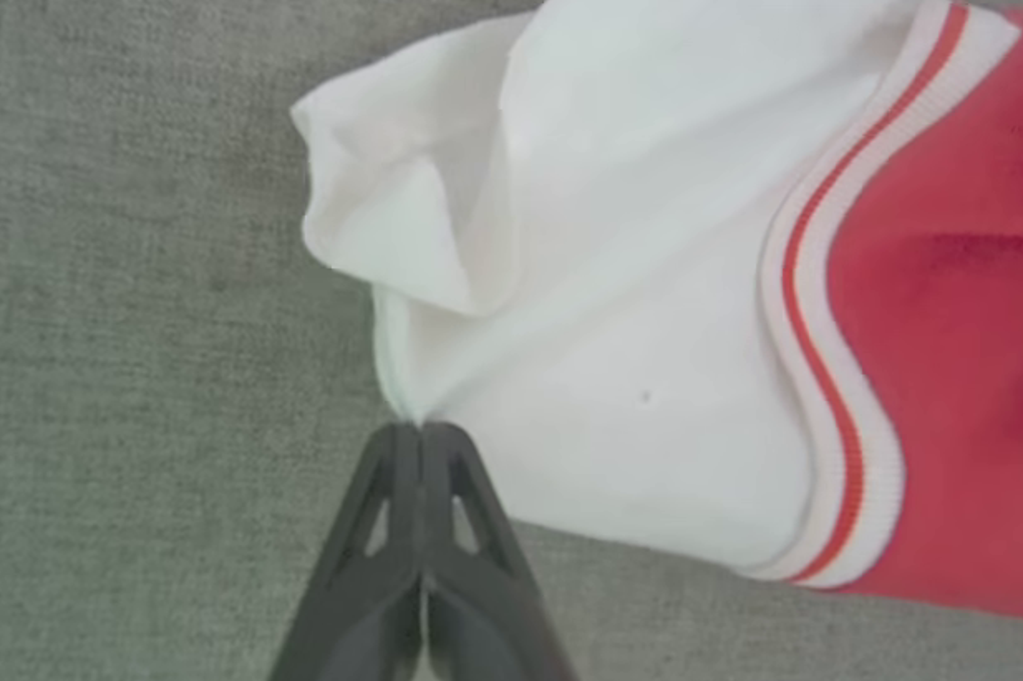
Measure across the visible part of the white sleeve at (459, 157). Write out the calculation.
Real size ≈ 8.0 cm
Edge pixels: (292, 120), (768, 227)
Size in the image = √((768 − 292)² + (227 − 120)²) = 488 px
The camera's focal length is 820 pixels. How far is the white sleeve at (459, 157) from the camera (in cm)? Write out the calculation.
Depth = focal length × real size ÷ size in the image = 820 × 8.0 ÷ 488 = 13.4 cm
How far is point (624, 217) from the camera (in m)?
0.130
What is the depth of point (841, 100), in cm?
14.0
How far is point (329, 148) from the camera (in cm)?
12.0
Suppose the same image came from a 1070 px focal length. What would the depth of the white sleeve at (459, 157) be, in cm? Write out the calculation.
Depth = focal length × real size ÷ size in the image = 1070 × 8.0 ÷ 488 = 17.5 cm
